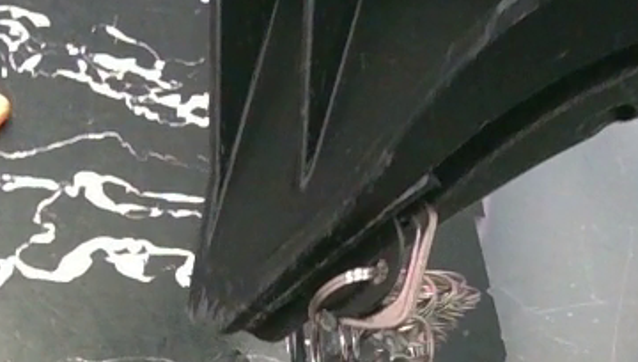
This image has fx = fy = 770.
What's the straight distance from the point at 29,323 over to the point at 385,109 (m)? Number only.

0.280

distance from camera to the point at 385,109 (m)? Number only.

0.125

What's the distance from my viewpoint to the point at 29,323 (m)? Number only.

0.351

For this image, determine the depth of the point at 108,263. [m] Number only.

0.382

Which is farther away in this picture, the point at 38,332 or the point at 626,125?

point at 626,125

